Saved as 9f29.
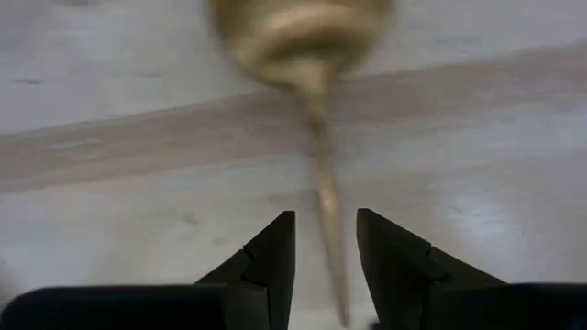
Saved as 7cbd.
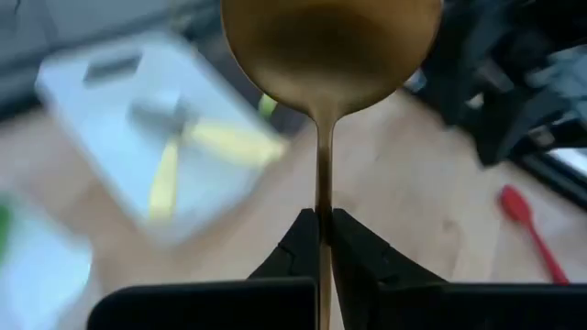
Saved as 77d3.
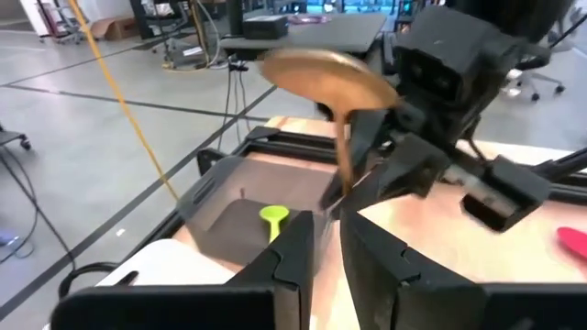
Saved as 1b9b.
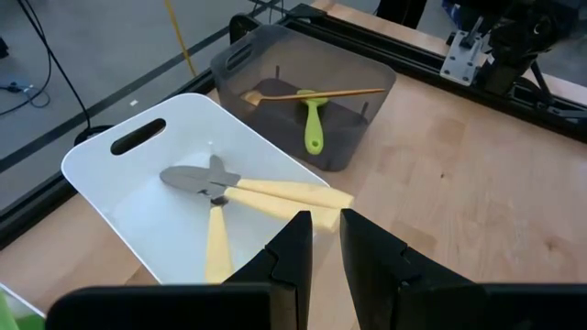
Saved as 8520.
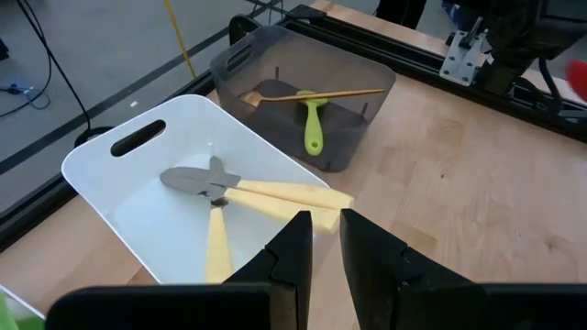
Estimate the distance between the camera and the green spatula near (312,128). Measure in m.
From where the picture was taken, the green spatula near (312,128) is about 0.304 m away.
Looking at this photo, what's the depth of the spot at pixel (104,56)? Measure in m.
The spot at pixel (104,56) appears at a camera distance of 1.826 m.
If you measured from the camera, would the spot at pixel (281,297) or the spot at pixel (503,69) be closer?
Between the spot at pixel (281,297) and the spot at pixel (503,69), the one closer to the camera is the spot at pixel (281,297).
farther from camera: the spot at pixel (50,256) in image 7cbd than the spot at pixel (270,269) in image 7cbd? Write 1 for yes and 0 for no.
1
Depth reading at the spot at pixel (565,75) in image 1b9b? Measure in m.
As far as I can tell, the spot at pixel (565,75) in image 1b9b is 2.286 m from the camera.
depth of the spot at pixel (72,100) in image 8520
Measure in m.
The range from the camera to the spot at pixel (72,100) in image 8520 is 1.552 m.
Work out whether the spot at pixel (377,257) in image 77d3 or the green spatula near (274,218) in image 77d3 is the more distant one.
When the spot at pixel (377,257) in image 77d3 and the green spatula near (274,218) in image 77d3 are compared by camera distance, the farther is the green spatula near (274,218) in image 77d3.
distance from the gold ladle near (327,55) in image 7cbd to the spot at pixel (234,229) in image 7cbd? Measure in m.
Measured in 3D, the distance from the gold ladle near (327,55) in image 7cbd to the spot at pixel (234,229) in image 7cbd is 0.246 m.
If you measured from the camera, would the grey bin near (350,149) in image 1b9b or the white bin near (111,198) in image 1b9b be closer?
For the grey bin near (350,149) in image 1b9b versus the white bin near (111,198) in image 1b9b, closer to the camera is the white bin.
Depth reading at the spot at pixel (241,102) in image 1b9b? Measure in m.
From where the picture was taken, the spot at pixel (241,102) in image 1b9b is about 0.341 m away.
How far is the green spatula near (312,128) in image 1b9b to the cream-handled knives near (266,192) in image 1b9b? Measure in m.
A straight line from the green spatula near (312,128) in image 1b9b to the cream-handled knives near (266,192) in image 1b9b would be 0.084 m long.
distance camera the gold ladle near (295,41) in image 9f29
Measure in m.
Measured from the camera, the gold ladle near (295,41) in image 9f29 is 0.103 m away.
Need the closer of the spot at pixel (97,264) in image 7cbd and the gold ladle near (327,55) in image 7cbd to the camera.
Of the spot at pixel (97,264) in image 7cbd and the gold ladle near (327,55) in image 7cbd, the one in front from the camera's view is the gold ladle near (327,55) in image 7cbd.
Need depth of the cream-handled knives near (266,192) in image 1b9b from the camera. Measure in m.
The camera is separated from the cream-handled knives near (266,192) in image 1b9b by 0.252 m.
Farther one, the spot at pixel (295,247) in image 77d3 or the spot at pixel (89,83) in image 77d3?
Between the spot at pixel (89,83) in image 77d3 and the spot at pixel (295,247) in image 77d3, the one that lies farther from the camera is the spot at pixel (89,83) in image 77d3.
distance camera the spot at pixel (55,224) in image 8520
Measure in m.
Looking through the camera, the spot at pixel (55,224) in image 8520 is about 0.282 m away.
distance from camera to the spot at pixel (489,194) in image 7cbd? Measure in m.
The distance from the camera to the spot at pixel (489,194) in image 7cbd is 0.456 m.
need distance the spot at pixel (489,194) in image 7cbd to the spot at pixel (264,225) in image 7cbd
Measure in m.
A string stretched from the spot at pixel (489,194) in image 7cbd to the spot at pixel (264,225) in image 7cbd would measure 0.360 m.
